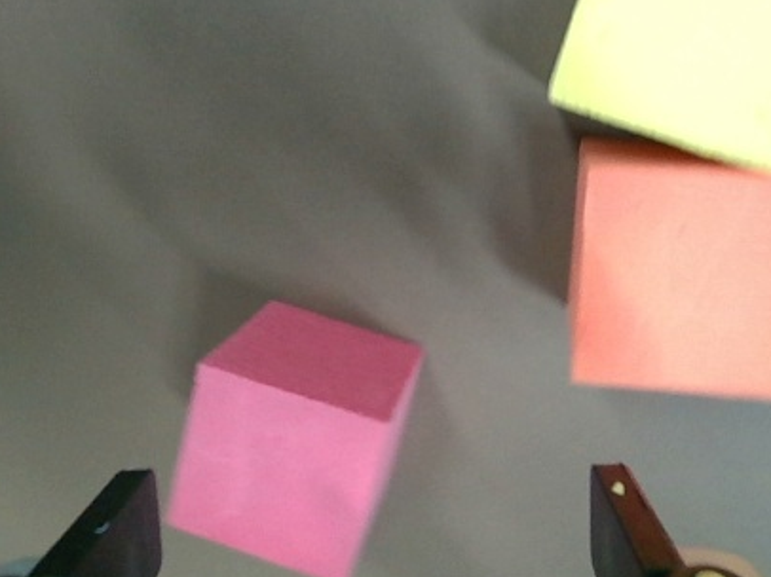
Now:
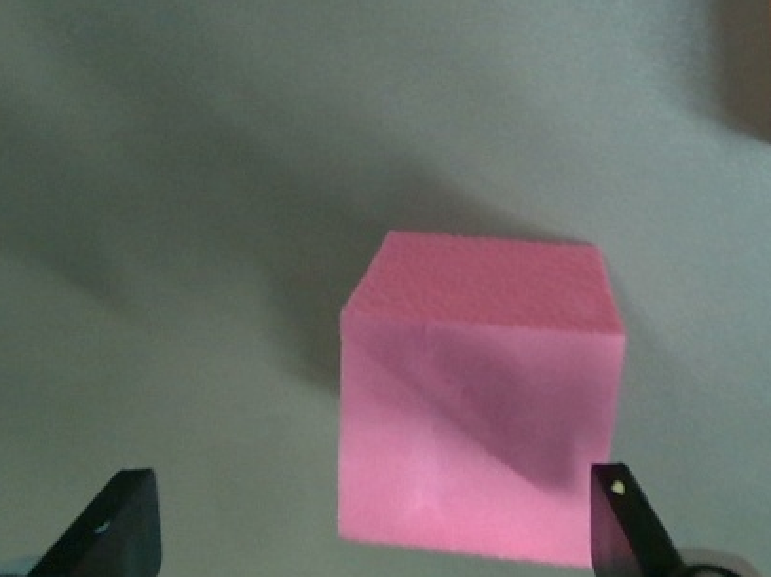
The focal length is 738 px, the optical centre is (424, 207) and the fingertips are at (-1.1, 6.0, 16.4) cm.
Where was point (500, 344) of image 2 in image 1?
[304, 411]
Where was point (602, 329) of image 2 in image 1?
[378, 416]
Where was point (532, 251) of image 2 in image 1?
[369, 341]
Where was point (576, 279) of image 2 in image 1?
[385, 372]
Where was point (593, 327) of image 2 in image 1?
[372, 414]
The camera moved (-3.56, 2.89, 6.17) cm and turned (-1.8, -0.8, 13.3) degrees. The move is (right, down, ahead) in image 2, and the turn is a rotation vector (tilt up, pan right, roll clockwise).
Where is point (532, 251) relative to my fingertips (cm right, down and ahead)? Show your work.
Match in image 1: (369, 341)
Lens distortion: small
Without the rotation = (369, 341) rotated by (1.8, 0.8, -13.3) degrees = (409, 325)
Disparity in x = 409 - 532 = -123 px
Pixels from centre = 409 - 424 = -15 px
Depth = (focal length * move right - pixels from centre * move ahead) / disparity = (738 * (-3.56) - (-15) * 6.17) / (-123) = (-2627.28 - (-92.55)) / (-123) = -2534.73 / (-123) = 20.6 cm
Right of the camera = (x - centre x) * depth / focal length = (532 - 424) * 20.6 / 738 = 3.0 cm
Down from the camera = (y - centre y) * depth / focal length = (251 - 207) * 20.6 / 738 = 1.2 cm
From the fingertips = (right, down, depth) - fingertips = (3.0, 1.2, 20.6) - (-1.1, 6.0, 16.4) = (4.1, -4.8, 4.2) cm
If I closed now, would that point be between the fingertips? no
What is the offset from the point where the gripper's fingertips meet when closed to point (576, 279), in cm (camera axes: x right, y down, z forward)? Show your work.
Match in image 1: (385, 372)
Lens distortion: small
Without the rotation = (385, 372) rotated by (1.8, 0.8, -13.3) degrees = (432, 351)
Disparity in x = 432 - 576 = -144 px
Pixels from centre = 432 - 424 = 8 px
Depth = (focal length * move right - pixels from centre * move ahead) / disparity = (738 * (-3.56) - 8 * 6.17) / (-144) = (-2627.28 - 49.36) / (-144) = -2676.64 / (-144) = 18.6 cm
Right of the camera = (x - centre x) * depth / focal length = (576 - 424) * 18.6 / 738 = 3.8 cm
Down from the camera = (y - centre y) * depth / focal length = (279 - 207) * 18.6 / 738 = 1.8 cm
From the fingertips = (right, down, depth) - fingertips = (3.8, 1.8, 18.6) - (-1.1, 6.0, 16.4) = (4.9, -4.2, 2.2) cm
If I closed now, would that point be between the fingertips? no
